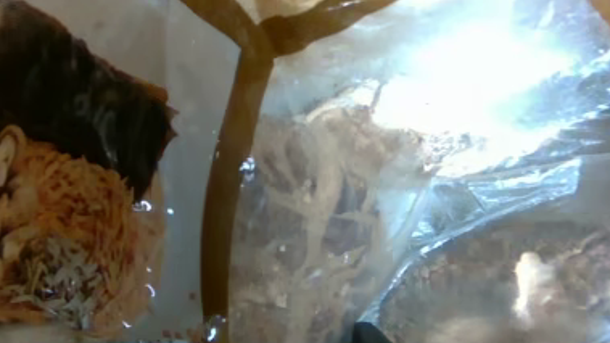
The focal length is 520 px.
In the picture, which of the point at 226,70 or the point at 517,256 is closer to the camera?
the point at 226,70

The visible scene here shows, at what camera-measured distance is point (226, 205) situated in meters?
0.079

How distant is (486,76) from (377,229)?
0.114 feet

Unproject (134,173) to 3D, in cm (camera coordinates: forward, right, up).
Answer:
(7.1, -2.4, 0.0)

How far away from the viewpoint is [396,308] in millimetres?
104

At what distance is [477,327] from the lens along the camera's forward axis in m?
0.112

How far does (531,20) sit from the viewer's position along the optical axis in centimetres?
10.0

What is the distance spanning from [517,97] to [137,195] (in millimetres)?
72

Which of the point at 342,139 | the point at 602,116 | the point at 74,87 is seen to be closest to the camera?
the point at 74,87

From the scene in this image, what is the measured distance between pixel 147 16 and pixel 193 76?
0.41 inches

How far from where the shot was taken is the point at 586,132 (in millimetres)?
111

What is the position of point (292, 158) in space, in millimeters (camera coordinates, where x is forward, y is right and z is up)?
(85, -2, 2)

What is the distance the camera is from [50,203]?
0.069 m

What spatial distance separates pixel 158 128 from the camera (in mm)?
72

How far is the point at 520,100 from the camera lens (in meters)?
0.104

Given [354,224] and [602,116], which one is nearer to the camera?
[354,224]

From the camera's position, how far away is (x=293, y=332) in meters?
0.082

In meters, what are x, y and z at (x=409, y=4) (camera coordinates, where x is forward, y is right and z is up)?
(0.091, 0.017, 0.028)

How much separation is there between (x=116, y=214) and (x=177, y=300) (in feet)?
0.051

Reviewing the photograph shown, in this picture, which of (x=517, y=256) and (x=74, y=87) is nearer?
(x=74, y=87)

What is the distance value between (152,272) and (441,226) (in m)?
0.056

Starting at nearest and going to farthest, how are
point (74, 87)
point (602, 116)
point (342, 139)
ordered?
1. point (74, 87)
2. point (342, 139)
3. point (602, 116)
